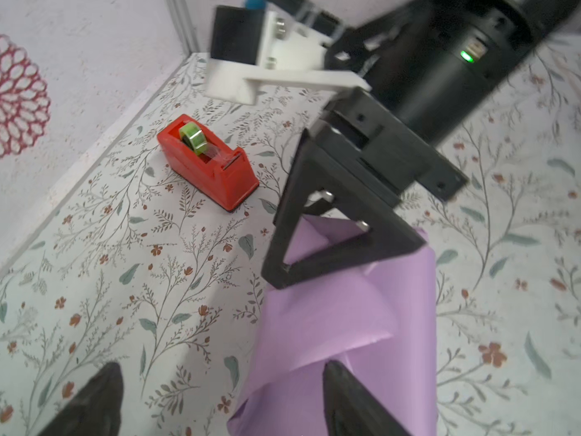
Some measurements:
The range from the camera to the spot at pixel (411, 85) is 5.5in.
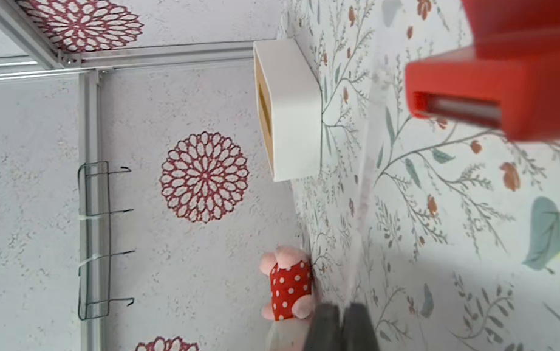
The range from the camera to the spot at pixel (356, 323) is 3.5in.
